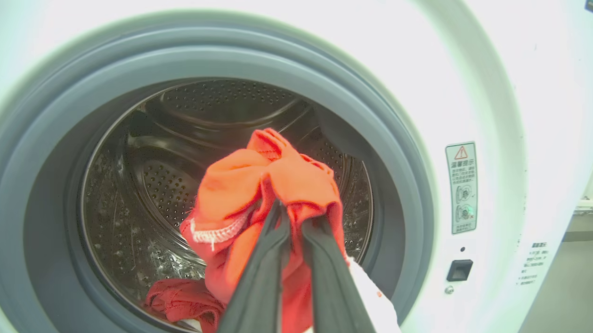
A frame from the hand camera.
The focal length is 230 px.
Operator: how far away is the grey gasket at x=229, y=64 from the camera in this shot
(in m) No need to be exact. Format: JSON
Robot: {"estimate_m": 0.12}
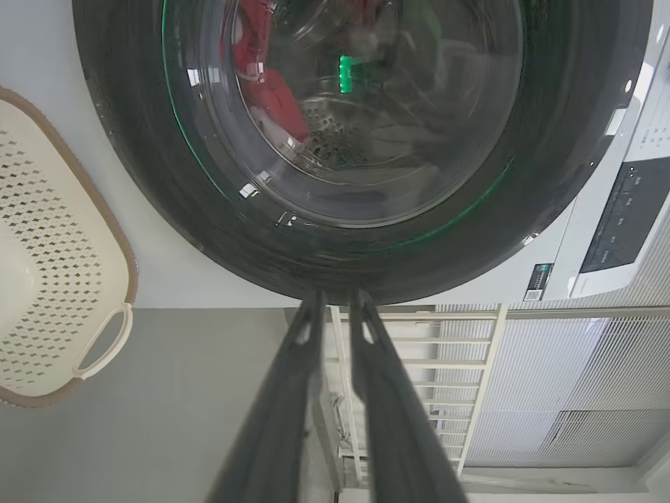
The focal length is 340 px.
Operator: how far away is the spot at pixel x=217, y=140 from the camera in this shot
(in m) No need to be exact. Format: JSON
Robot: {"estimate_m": 0.35}
